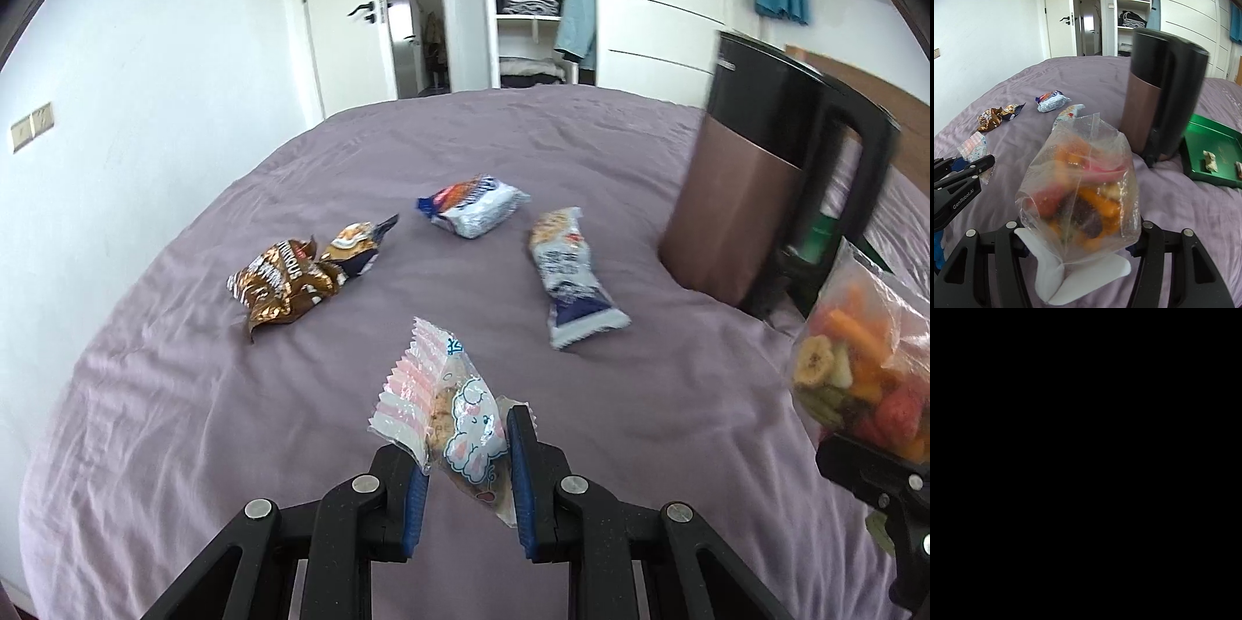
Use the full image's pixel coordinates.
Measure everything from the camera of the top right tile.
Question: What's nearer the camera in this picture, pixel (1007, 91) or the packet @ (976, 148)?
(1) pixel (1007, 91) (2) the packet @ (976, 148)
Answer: 2

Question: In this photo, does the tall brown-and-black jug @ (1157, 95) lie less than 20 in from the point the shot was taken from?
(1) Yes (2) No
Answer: 1

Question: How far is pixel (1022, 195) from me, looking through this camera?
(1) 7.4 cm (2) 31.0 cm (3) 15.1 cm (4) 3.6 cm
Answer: 1

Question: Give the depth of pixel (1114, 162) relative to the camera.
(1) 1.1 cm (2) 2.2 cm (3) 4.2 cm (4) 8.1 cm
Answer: 4

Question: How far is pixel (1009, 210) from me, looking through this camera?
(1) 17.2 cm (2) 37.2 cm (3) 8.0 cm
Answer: 1

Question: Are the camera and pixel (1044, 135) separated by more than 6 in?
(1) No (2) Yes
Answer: 2

